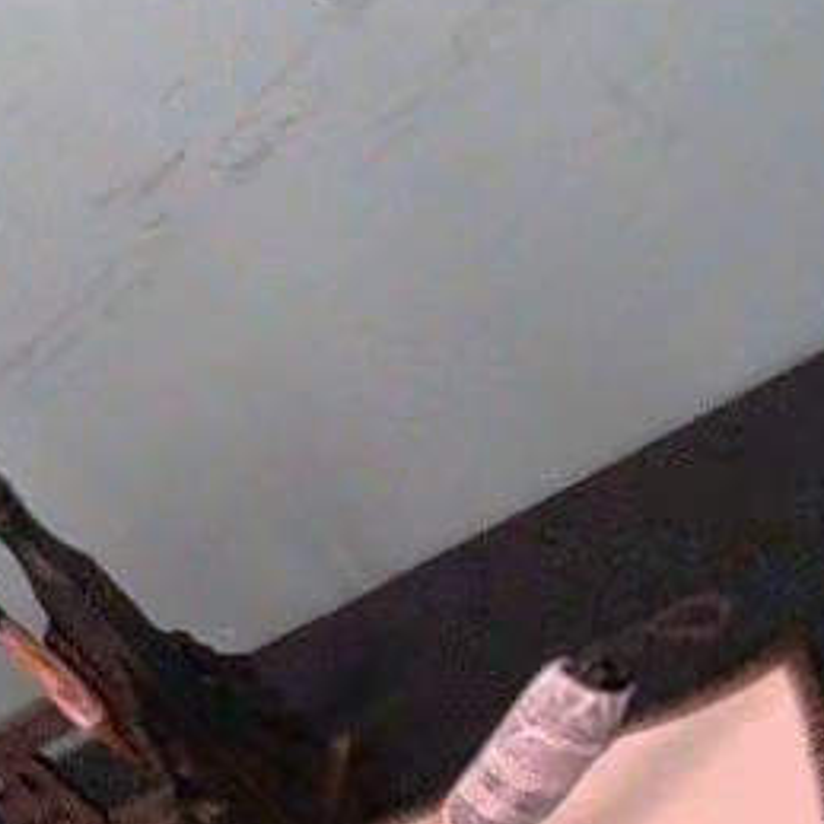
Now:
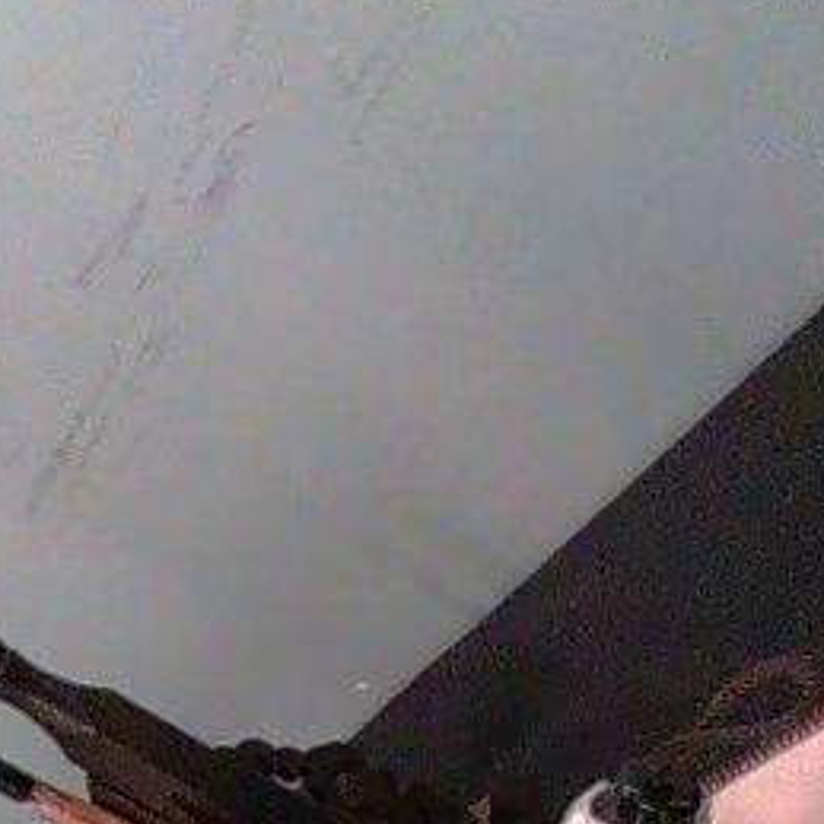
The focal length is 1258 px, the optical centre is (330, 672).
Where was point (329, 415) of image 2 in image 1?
[278, 385]
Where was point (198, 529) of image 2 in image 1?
[130, 452]
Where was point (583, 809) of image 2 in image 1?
[552, 670]
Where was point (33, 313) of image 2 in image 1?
[46, 219]
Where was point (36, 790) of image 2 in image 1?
[3, 621]
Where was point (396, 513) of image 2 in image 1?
[308, 486]
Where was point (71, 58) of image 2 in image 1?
[158, 15]
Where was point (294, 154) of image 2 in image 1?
[321, 158]
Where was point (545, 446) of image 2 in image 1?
[451, 465]
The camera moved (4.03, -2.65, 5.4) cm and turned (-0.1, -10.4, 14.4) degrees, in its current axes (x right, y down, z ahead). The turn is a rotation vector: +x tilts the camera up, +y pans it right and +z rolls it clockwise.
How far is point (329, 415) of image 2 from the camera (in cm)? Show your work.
In image 1: (278, 385)
Lens distortion: small
Corrected for the turn = (278, 385) rotated by (0.1, 10.4, -14.4) degrees = (434, 375)
Disparity in x = 434 - 329 = 105 px
Pixels from centre = 434 - 330 = 104 px
Depth = (focal length * move right - pixels from centre * move ahead) / disparity = (1258 * 4.03 - 104 * 5.4) / 105 = (5069.74 - 561.6) / 105 = 4508.14 / 105 = 42.9 cm
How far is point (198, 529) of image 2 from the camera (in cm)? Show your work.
In image 1: (130, 452)
Lens distortion: small
Corrected for the turn = (130, 452) rotated by (0.1, 10.4, -14.4) degrees = (310, 481)
Disparity in x = 310 - 198 = 112 px
Pixels from centre = 310 - 330 = -20 px
Depth = (focal length * move right - pixels from centre * move ahead) / disparity = (1258 * 4.03 - (-20) * 5.4) / 112 = (5069.74 - (-108)) / 112 = 5177.74 / 112 = 46.2 cm
